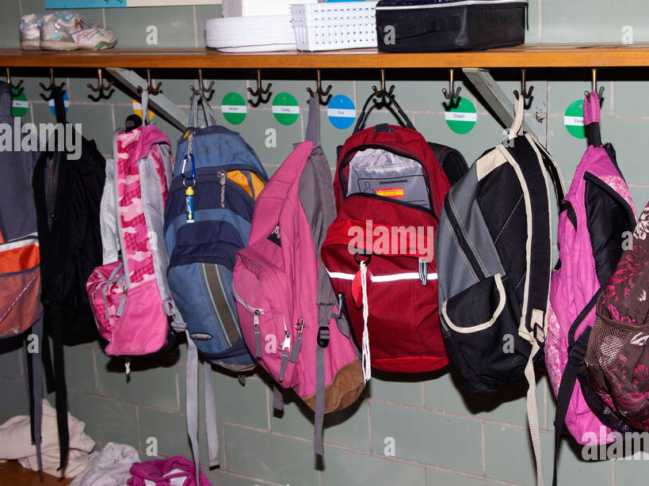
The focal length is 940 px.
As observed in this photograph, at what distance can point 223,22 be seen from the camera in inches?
87.1

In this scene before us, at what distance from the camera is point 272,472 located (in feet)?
8.93

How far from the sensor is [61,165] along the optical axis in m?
2.65

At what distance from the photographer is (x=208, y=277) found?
7.57 feet

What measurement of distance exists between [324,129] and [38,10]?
1076 millimetres

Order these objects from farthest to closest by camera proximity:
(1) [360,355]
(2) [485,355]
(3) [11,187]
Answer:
(3) [11,187] → (1) [360,355] → (2) [485,355]

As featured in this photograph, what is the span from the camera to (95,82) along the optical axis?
2.86 metres

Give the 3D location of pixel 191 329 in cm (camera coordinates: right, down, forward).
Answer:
(-33, 22, 239)

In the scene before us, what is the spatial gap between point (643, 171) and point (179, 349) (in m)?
1.47

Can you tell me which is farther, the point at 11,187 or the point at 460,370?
the point at 11,187

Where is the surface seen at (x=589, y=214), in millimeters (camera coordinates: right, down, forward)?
(528, -58, 1845)

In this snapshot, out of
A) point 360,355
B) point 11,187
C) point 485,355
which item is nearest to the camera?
point 485,355

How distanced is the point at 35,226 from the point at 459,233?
4.46 feet

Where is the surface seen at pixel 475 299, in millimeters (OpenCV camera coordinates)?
(311, 116, 1908)

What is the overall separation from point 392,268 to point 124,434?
4.57 feet

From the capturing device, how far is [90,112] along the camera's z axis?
9.47 feet

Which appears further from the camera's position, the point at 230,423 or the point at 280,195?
the point at 230,423

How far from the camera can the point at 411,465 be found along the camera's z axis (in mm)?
2450

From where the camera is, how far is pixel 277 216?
2232 millimetres

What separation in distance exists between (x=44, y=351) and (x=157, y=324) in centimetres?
56

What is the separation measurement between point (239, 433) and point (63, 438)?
549mm

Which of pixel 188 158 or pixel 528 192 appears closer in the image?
pixel 528 192

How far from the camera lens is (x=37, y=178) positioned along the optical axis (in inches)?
105
